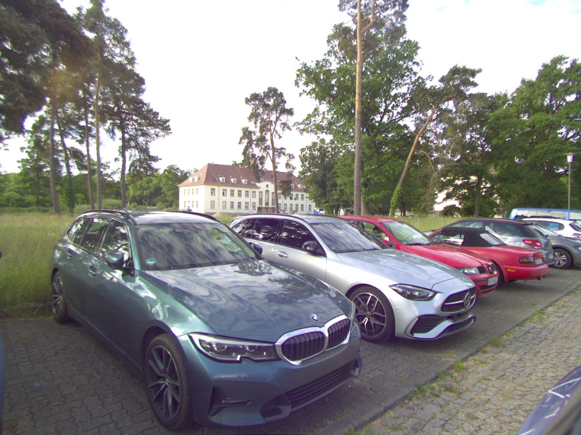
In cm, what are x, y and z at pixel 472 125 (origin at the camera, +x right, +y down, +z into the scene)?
(2669, -1310, 5454)

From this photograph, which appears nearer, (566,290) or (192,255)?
(192,255)

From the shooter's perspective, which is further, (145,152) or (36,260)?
(145,152)

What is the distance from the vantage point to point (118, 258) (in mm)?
3268

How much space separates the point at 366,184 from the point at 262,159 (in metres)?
18.7

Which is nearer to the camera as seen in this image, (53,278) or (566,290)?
(53,278)

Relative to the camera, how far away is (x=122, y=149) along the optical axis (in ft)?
135

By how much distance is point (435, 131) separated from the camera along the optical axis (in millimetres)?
47062

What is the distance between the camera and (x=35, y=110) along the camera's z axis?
665 centimetres

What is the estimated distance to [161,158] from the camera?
4830 centimetres

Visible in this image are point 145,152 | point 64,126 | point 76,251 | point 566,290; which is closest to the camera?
point 76,251

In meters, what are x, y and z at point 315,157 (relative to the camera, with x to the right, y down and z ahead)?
(5.04, -12.11, 75.82)

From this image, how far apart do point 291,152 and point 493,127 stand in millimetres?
31192

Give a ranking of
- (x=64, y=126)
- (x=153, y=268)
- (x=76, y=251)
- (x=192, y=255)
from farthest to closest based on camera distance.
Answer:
(x=64, y=126)
(x=153, y=268)
(x=192, y=255)
(x=76, y=251)

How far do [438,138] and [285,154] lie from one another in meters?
23.1

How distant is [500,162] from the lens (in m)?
60.7

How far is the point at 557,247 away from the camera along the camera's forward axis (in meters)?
11.8

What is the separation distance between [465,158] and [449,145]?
47.2 feet

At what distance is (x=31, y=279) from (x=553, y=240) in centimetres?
1171

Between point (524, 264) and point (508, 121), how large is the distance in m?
52.6

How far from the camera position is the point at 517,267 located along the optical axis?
765 centimetres

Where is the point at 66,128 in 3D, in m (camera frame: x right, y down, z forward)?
(-28.75, -11.04, 44.63)

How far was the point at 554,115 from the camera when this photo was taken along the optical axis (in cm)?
5702
